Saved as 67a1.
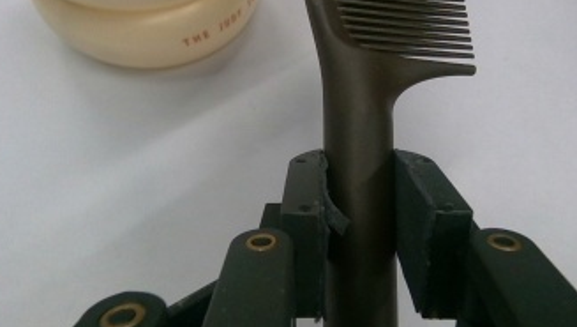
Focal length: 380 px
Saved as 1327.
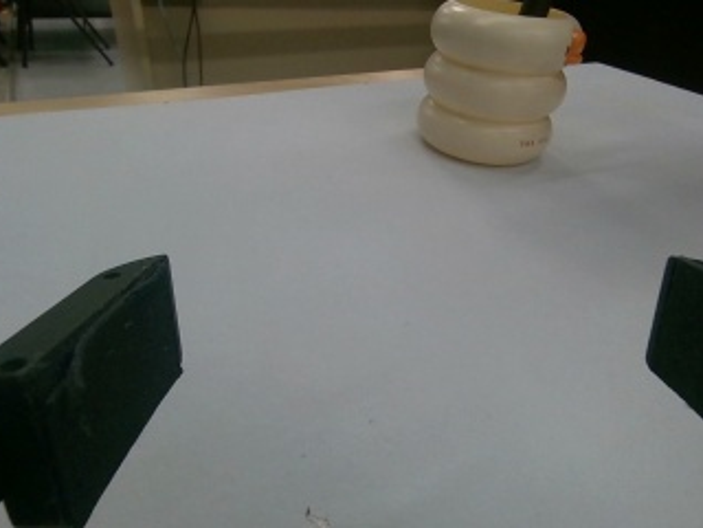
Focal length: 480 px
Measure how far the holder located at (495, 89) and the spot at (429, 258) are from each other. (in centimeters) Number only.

14

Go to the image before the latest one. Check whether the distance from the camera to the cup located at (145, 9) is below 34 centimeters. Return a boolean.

true

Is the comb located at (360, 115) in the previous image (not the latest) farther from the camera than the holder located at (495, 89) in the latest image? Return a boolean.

false

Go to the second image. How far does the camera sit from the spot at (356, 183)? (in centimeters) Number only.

31

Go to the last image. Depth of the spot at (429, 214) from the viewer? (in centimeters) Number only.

28

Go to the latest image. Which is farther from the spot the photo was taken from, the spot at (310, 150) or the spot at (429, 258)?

spot at (310, 150)

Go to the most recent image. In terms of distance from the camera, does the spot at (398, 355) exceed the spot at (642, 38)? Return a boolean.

false

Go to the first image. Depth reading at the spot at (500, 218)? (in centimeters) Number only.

16

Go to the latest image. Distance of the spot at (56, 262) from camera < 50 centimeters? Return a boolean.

true

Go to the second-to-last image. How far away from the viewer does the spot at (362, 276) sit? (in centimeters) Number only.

8

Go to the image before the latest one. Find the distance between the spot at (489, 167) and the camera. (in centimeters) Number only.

17

